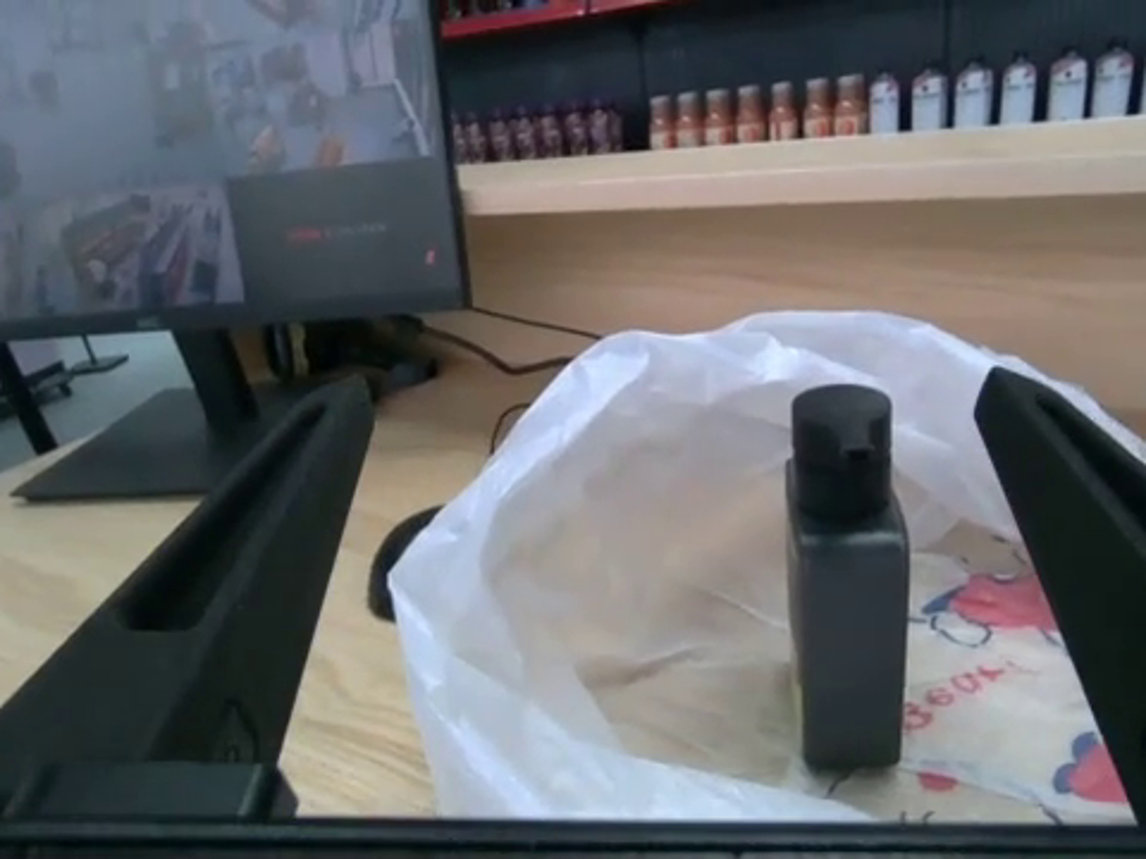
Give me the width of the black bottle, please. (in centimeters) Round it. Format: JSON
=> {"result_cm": 4}
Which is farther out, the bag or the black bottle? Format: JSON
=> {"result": "bag"}
